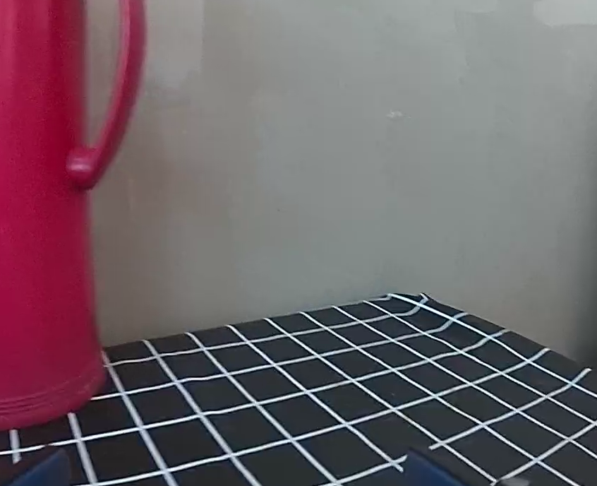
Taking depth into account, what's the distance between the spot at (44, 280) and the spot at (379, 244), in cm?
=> 37.5
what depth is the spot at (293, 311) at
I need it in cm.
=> 52.5
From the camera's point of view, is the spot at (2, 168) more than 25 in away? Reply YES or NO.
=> NO
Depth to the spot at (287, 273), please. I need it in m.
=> 0.515
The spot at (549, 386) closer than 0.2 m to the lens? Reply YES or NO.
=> NO
